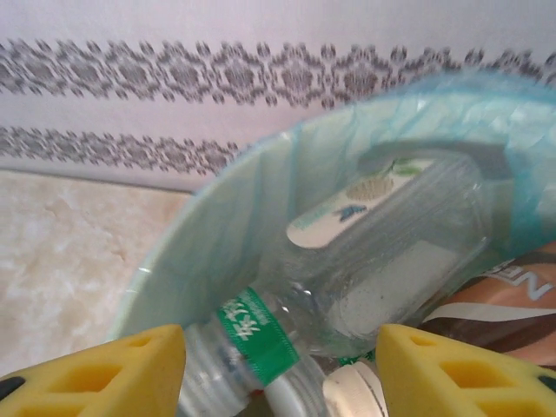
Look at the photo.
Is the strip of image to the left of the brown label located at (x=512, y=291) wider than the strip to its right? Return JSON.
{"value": "yes"}
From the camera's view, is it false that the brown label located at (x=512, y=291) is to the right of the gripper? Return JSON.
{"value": "no"}
